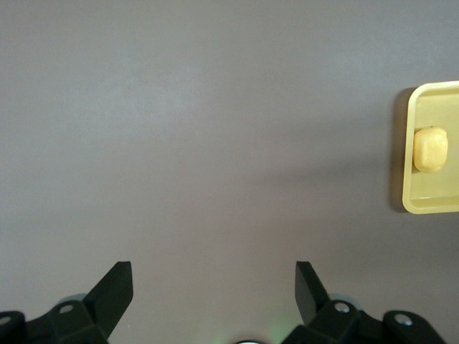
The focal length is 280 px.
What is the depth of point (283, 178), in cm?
58.4
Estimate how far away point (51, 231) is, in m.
0.634
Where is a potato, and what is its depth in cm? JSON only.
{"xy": [430, 148], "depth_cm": 53.4}
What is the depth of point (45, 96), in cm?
57.2
